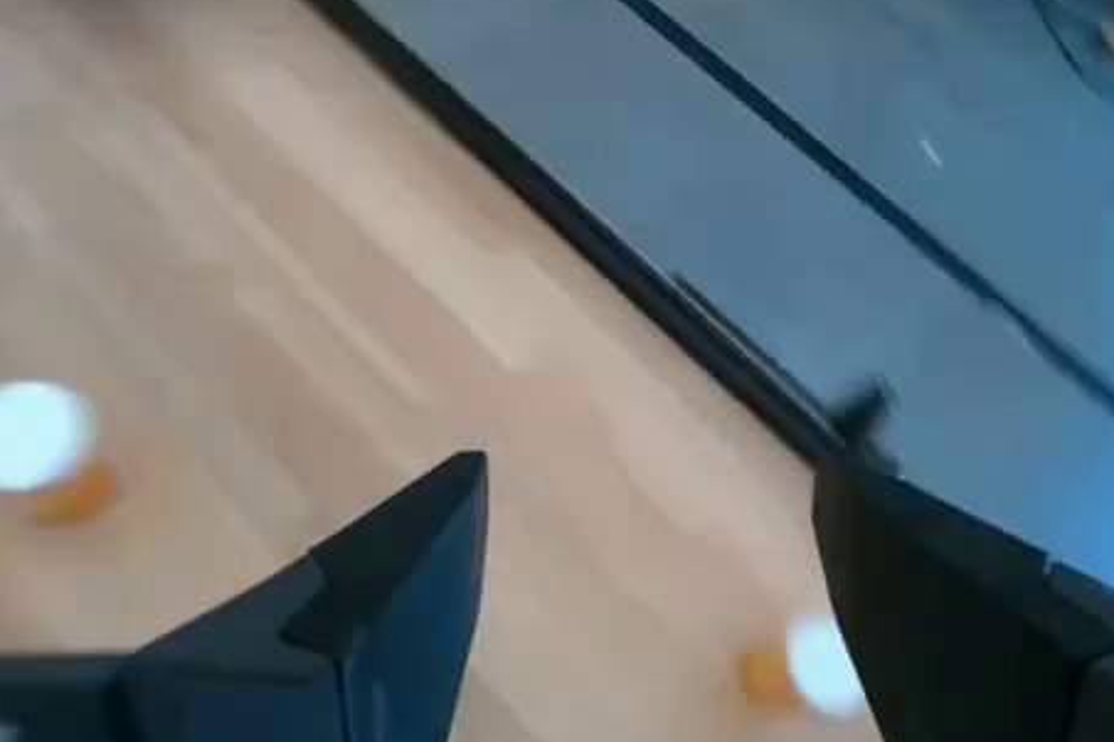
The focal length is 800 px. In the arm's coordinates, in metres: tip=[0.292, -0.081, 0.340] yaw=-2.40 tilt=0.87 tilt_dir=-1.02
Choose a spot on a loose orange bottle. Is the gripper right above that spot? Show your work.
Loose orange bottle: at (802, 669)
Where the gripper would land: (457, 695)
Error right in the image ≈ 0.169 m
Error up in the image ≈ 0.011 m
Image right, in the arm's axes = (cos(yaw), sin(yaw)) = (cos(-2.40), sin(-2.40)) = (-0.737, -0.675)
Image up, in the arm's axes = (-sin(yaw), cos(yaw)) = (0.675, -0.737)
Move = error right × image right + error up × image up = 0.169 × (-0.737, -0.675) + 0.011 × (0.675, -0.737) = (-0.117, -0.122) m
New position = tip + move = (0.292, -0.081) + (-0.117, -0.122) = (0.175, -0.203) m
Length of the move = √((-0.117)² + (-0.122)²) = 0.169 m
Lined up (within 0.02 m)? 0.169 ≥ 0.02, so no
